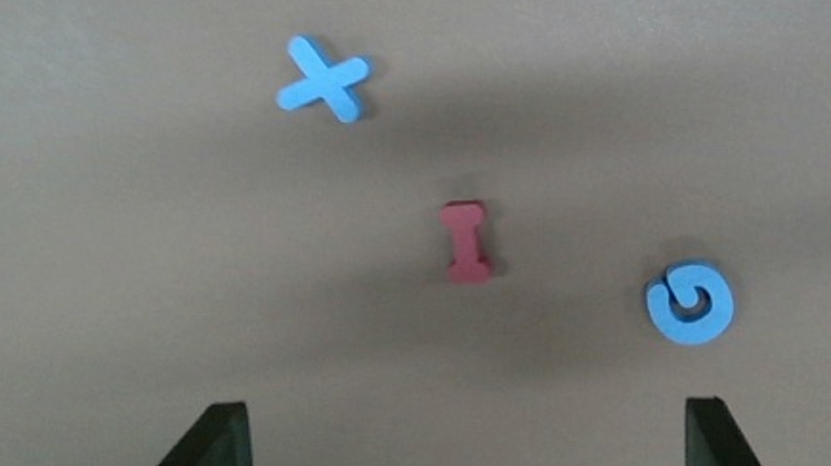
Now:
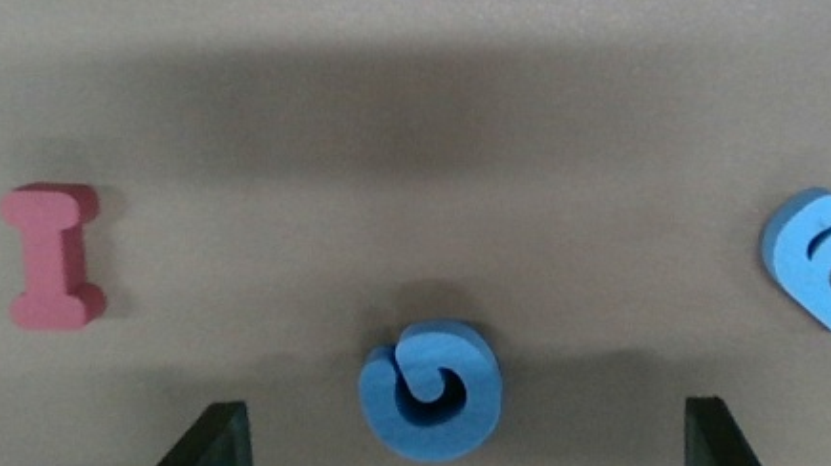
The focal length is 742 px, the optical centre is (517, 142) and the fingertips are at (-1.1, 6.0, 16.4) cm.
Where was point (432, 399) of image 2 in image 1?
[692, 305]
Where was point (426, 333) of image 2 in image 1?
[684, 266]
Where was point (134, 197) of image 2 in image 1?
[506, 204]
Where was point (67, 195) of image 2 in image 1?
[475, 206]
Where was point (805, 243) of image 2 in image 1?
out of view
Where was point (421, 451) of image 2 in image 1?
[687, 338]
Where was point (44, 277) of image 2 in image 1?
[465, 254]
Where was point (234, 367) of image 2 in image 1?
[570, 299]
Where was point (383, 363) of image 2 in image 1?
[660, 286]
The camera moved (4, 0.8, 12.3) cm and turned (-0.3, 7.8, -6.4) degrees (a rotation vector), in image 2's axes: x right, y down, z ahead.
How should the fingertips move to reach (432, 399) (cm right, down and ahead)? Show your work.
Match in image 1: (692, 305)
Lens distortion: small
With the camera's turn undone = (692, 305) rotated by (0.3, -7.8, 6.4) degrees = (570, 310)
Shift in x = 570 - 432 = 138 px
Pixels from centre = 570 - 517 = 53 px
Depth = (focal length * move right - pixels from centre * move ahead) / shift = (742 * 4 - 53 * 12.3) / 138 = (2968 - 651.9) / 138 = 2316.1 / 138 = 16.8 cm
Right of the camera = (x - centre x) * depth / focal length = (432 - 517) * 16.8 / 742 = -1.9 cm
Down from the camera = (y - centre y) * depth / focal length = (399 - 142) * 16.8 / 742 = 5.8 cm
From the fingertips = (right, down, depth) - fingertips = (-1.9, 5.8, 16.8) - (-1.1, 6.0, 16.4) = (-0.8, -0.2, 0.4) cm
Would closing now pinch that exact spot? yes
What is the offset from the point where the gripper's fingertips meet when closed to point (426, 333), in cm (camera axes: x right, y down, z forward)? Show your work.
Match in image 1: (684, 266)
Lens distortion: small
With the camera's turn undone = (684, 266) rotated by (0.3, -7.8, 6.4) degrees = (566, 272)
Shift in x = 566 - 426 = 140 px
Pixels from centre = 566 - 517 = 49 px
Depth = (focal length * move right - pixels from centre * move ahead) / shift = (742 * 4 - 49 * 12.3) / 140 = (2968 - 602.7) / 140 = 2365.3 / 140 = 16.9 cm
Right of the camera = (x - centre x) * depth / focal length = (426 - 517) * 16.9 / 742 = -2.1 cm
Down from the camera = (y - centre y) * depth / focal length = (333 - 142) * 16.9 / 742 = 4.4 cm
From the fingertips = (right, down, depth) - fingertips = (-2.1, 4.4, 16.9) - (-1.1, 6.0, 16.4) = (-1.0, -1.6, 0.5) cm
Would closing now pinch that exact spot? maybe
